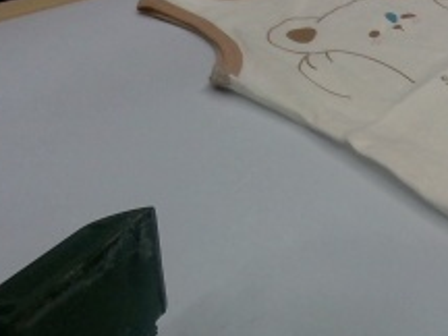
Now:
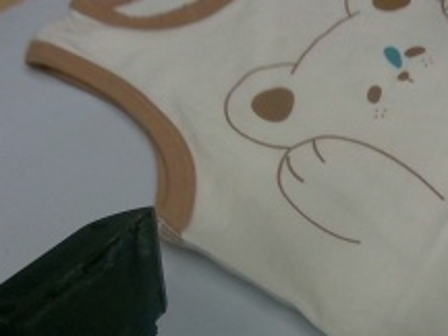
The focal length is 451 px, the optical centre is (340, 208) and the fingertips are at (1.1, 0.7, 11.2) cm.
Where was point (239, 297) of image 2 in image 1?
[262, 114]
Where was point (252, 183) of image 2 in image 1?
[280, 66]
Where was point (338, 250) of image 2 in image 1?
[334, 99]
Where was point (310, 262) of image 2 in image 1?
[313, 102]
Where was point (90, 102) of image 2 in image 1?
[176, 27]
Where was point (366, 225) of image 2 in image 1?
[355, 90]
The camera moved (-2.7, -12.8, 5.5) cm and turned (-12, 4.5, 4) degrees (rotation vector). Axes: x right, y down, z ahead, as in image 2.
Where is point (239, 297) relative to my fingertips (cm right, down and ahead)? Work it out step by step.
Match in image 1: (262, 114)
Lens distortion: small
With the camera's turn undone = (262, 114) rotated by (12, -4.5, -4) degrees = (208, 14)
Disparity in y = 14 − 297 = -283 px
Pixels from centre = 14 − 208 = -194 px
Depth = (focal length × move down − pixels from centre × move ahead) ÷ disparity = (451 × (-12.8) − (-194) × 5.5) ÷ (-283) = (-5772.8 − (-1067)) ÷ (-283) = -4705.8 ÷ (-283) = 16.6 cm
Right of the camera = (x − centre x) × depth ÷ focal length = (239 − 340) × 16.6 ÷ 451 = -3.7 cm
Down from the camera = (y − centre y) × depth ÷ focal length = (297 − 208) × 16.6 ÷ 451 = 3.3 cm
From the fingertips = (right, down, depth) − fingertips = (-3.7, 3.3, 16.6) − (1.1, 0.7, 11.2) = (-4.8, 2.6, 5.4) cm
Would the fingertips close on that exact spot? no
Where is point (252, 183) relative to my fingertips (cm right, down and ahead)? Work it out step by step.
Match in image 1: (280, 66)
Lens distortion: small
With the camera's turn undone = (280, 66) rotated by (12, -4.5, -4) degrees = (221, -44)
Disparity in y = -44 − 183 = -227 px
Pixels from centre = -44 − 208 = -252 px
Depth = (focal length × move down − pixels from centre × move ahead) ÷ disparity = (451 × (-12.8) − (-252) × 5.5) ÷ (-227) = (-5772.8 − (-1386)) ÷ (-227) = -4386.8 ÷ (-227) = 19.3 cm
Right of the camera = (x − centre x) × depth ÷ focal length = (252 − 340) × 19.3 ÷ 451 = -3.8 cm
Down from the camera = (y − centre y) × depth ÷ focal length = (183 − 208) × 19.3 ÷ 451 = -1.1 cm
From the fingertips = (right, down, depth) − fingertips = (-3.8, -1.1, 19.3) − (1.1, 0.7, 11.2) = (-4.9, -1.8, 8.1) cm
Would the fingertips close on that exact spot? no
